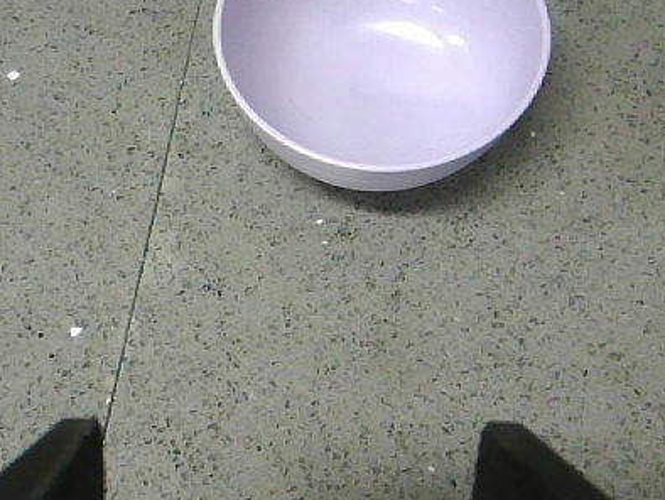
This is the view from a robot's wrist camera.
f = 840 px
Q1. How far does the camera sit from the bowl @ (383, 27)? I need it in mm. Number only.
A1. 382

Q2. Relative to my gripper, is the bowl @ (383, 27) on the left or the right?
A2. right

